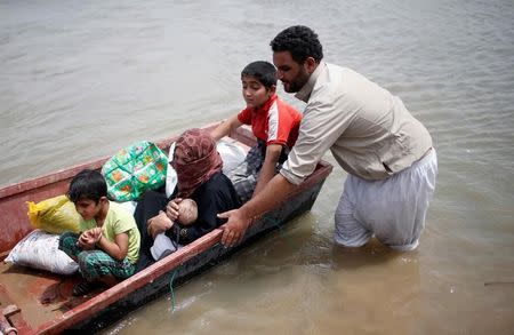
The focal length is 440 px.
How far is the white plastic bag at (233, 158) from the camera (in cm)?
418.4
